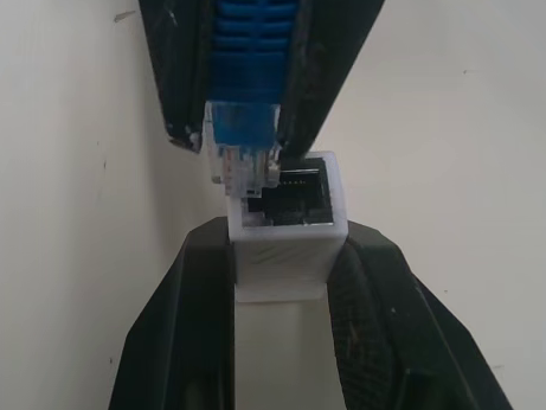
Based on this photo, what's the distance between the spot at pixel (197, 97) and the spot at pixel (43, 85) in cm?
About 8.2cm.

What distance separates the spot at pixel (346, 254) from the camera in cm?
About 8.3cm.

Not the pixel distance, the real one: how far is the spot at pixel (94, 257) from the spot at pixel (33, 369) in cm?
About 2.7cm.

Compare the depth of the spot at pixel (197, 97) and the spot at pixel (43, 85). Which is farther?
The spot at pixel (43, 85).

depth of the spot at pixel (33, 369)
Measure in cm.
About 9.6cm.

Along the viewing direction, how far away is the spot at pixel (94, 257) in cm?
About 10.6cm.

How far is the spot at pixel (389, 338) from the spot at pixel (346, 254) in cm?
About 2.2cm.

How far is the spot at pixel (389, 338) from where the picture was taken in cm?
About 6.4cm.

